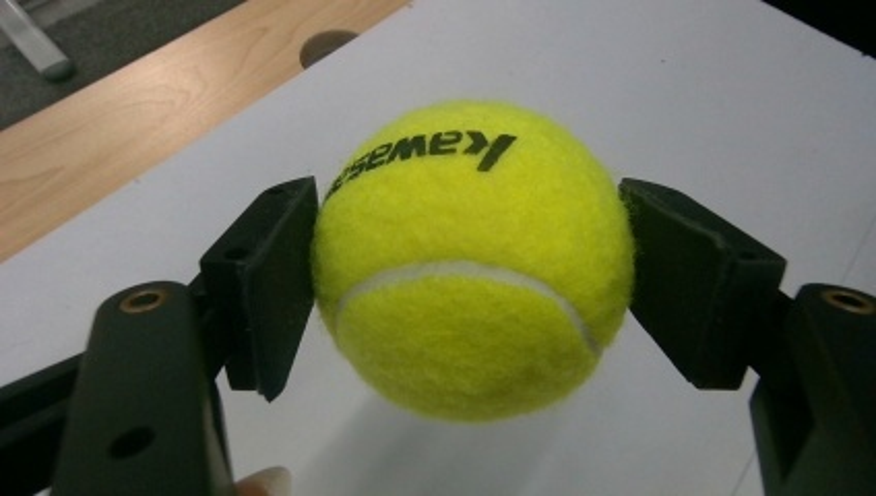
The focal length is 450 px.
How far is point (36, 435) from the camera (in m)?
0.06
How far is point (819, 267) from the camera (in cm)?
23.3
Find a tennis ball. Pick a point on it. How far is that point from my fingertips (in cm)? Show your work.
Where the fingertips would meet: at (457, 228), depth: about 10.8 cm
Tennis ball: at (474, 257), depth: about 6.1 cm
Forward = object depth - fingertip depth = 6.1 - 10.8 = -4.7 cm
Right of the fingertips: about 0.0 cm
Down from the fingertips: about 0.6 cm
Distance = sqrt(forward^2 + right^2 + down^2) = sqrt((-4.7)^2 + 0.0^2 + 0.6^2) = 4.7 cm
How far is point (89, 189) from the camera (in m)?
0.25
